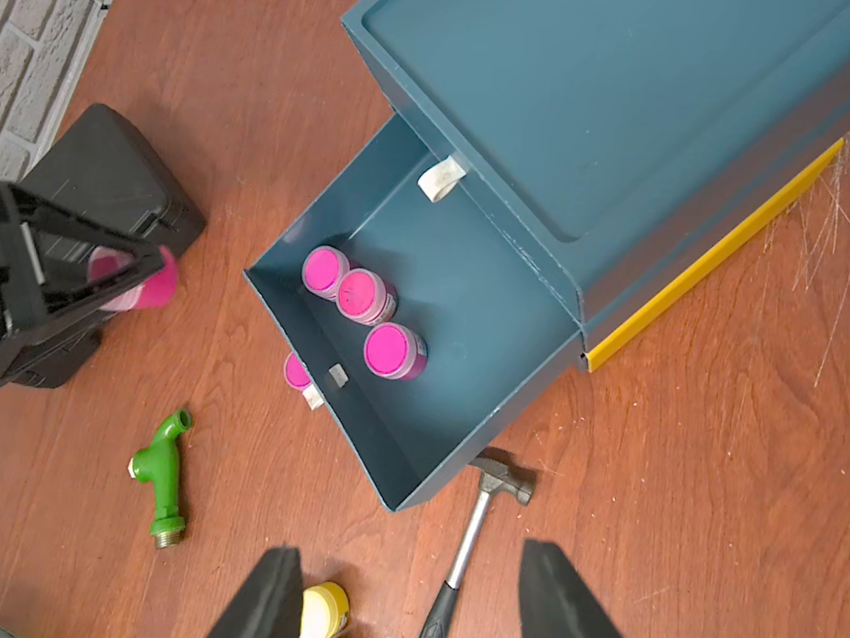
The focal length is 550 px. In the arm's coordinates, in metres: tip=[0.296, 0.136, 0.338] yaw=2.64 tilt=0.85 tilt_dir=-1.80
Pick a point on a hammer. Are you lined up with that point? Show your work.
Hammer: at (497, 481)
Spot straight below the gripper: (552, 507)
Error right in the image ≈ -0.036 m
Error up in the image ≈ 0.016 m
Image right, in the arm's axes = (cos(yaw), sin(yaw)) = (cos(2.64), sin(2.64)) = (-0.877, 0.481)
Image up, in the arm's axes = (-sin(yaw), cos(yaw)) = (-0.481, -0.877)
Move = error right × image right + error up × image up = -0.036 × (-0.877, 0.481) + 0.016 × (-0.481, -0.877) = (0.024, -0.031) m
Target = tip + move = (0.296, 0.136) + (0.024, -0.031) = (0.320, 0.105) m
Length of the move = √(0.024² + (-0.031)²) = 0.039 m
Lined up (within 0.02 m)? 0.039 ≥ 0.02, so no
